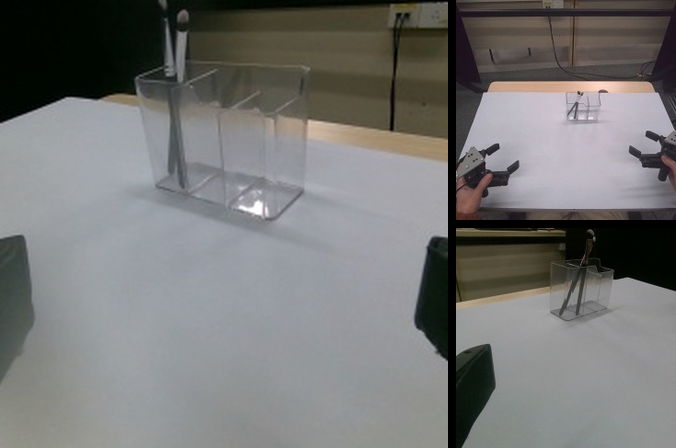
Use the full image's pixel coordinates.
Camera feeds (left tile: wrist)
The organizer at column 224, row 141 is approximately 130 millimetres in width.
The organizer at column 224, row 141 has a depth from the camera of 296 millimetres.
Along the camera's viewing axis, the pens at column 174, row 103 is 309 millimetres out.
